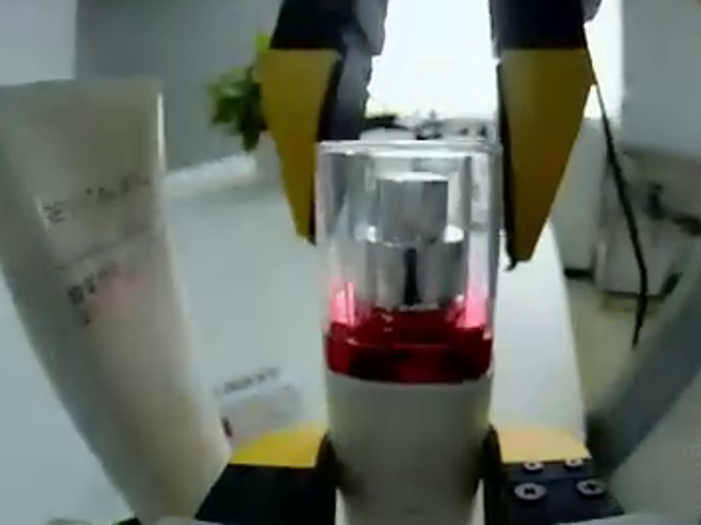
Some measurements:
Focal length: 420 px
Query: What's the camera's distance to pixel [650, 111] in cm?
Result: 149.0 centimetres.
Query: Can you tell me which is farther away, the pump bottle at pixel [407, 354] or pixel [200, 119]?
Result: Pixel [200, 119].
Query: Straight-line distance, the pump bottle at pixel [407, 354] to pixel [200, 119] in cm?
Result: 276.2 centimetres.
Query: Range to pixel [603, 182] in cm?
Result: 164.6 centimetres.
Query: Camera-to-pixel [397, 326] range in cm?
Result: 8.5 centimetres.
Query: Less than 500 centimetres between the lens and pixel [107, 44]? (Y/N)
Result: Y.
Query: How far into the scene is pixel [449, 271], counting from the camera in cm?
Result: 8.2 centimetres.
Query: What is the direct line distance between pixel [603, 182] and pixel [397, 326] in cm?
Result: 196.9 centimetres.
